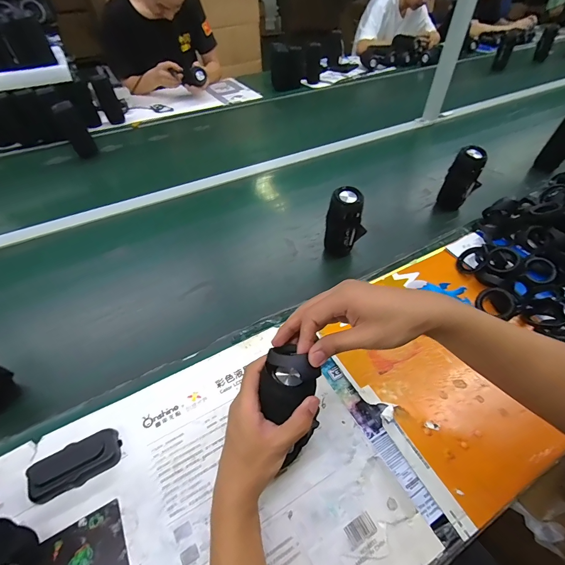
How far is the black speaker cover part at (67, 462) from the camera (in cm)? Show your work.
Endpoints: (27, 488), (121, 441)
Actual size ~ 13.9 cm
Size in the image = sqrt((121 - 27)**2 + (488 - 441)**2) = 105 px
Focal length ~ 310 px
Depth = focal length * actual size / size in the image = 310 * 13.9 / 105 = 41.0 cm
